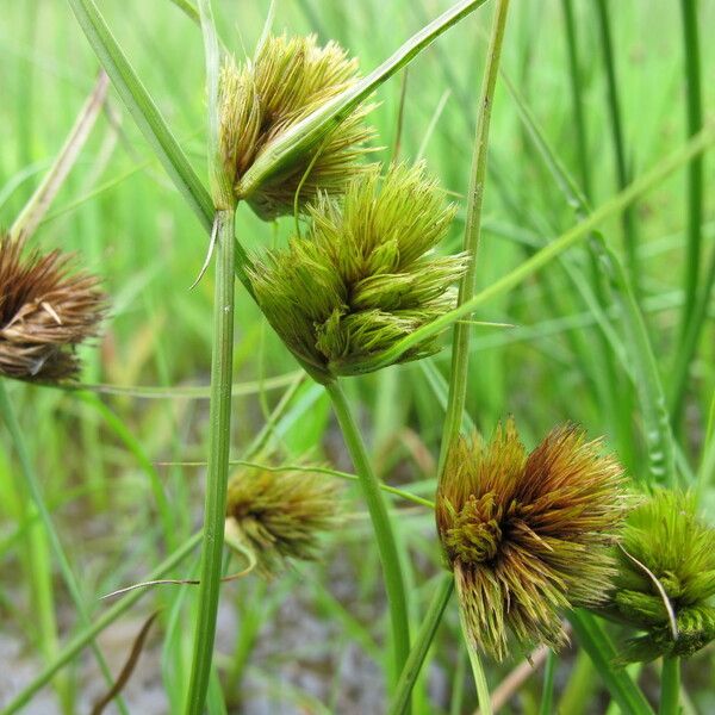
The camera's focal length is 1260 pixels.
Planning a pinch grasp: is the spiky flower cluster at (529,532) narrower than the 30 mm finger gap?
Yes
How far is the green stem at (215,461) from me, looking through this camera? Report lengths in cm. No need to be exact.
9 cm
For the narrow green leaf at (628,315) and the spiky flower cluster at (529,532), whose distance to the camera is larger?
The narrow green leaf
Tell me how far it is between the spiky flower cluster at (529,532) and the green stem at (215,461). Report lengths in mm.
22 mm
